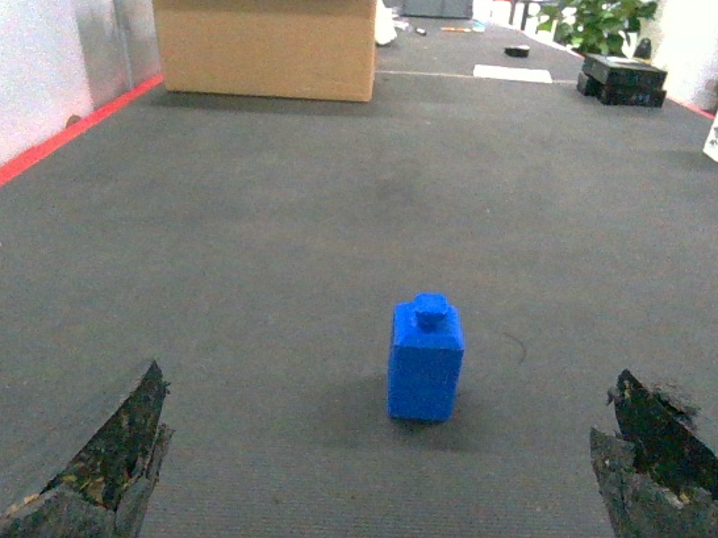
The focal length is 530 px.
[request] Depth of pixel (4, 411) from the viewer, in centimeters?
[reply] 37.0 cm
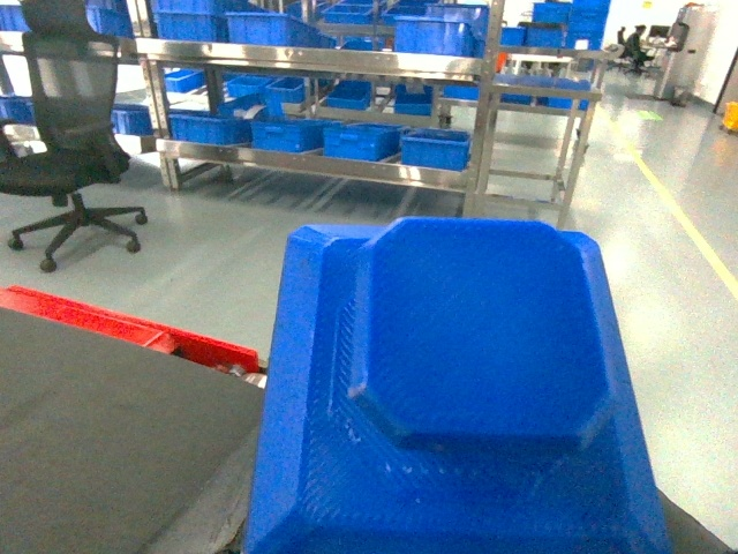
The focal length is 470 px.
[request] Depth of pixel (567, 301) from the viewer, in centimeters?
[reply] 6.4 cm
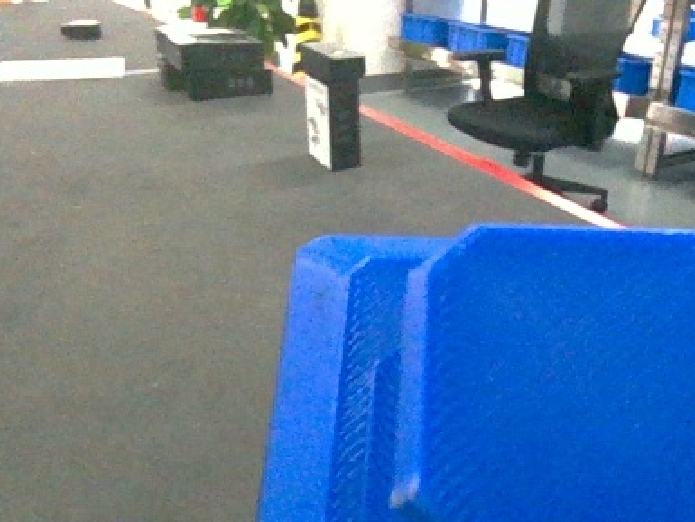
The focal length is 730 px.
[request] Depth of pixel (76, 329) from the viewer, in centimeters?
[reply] 57.8 cm
